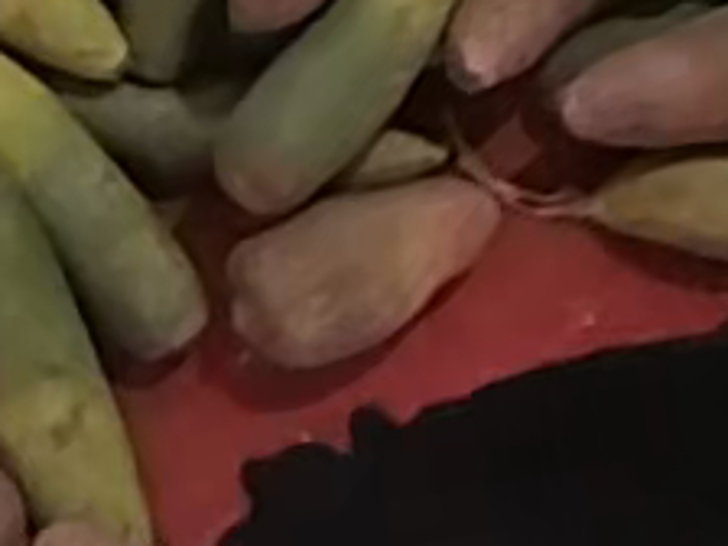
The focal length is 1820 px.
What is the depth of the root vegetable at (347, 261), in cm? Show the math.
Opposite edges: (235, 333), (494, 197)
Real size ≈ 13.8 cm
Apparent size = √((494 - 235)² + (333 - 197)²) = 293 px
Distance = focal length × real size / apparent size = 1820 × 13.8 / 293 = 85.7 cm
